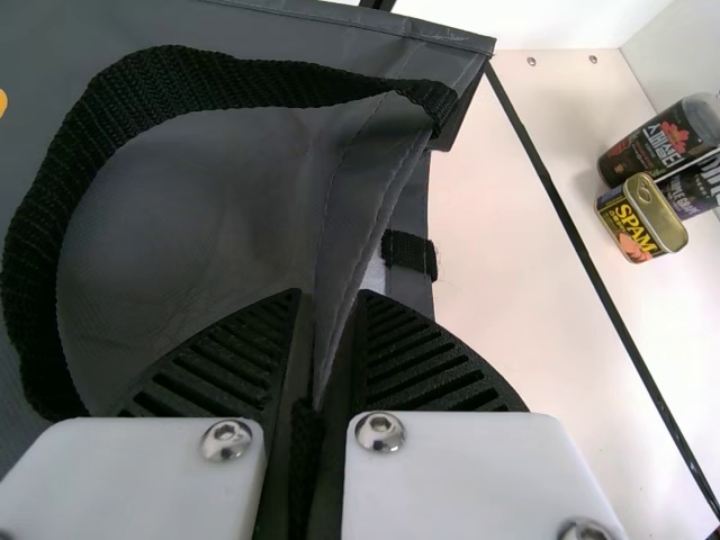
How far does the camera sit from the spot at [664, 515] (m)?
0.417 meters.

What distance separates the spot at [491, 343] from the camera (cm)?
40.7 centimeters.

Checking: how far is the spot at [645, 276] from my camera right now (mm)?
525 millimeters.

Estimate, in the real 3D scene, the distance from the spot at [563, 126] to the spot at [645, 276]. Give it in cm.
21.1 centimeters.

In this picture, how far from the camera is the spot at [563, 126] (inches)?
22.0 inches.

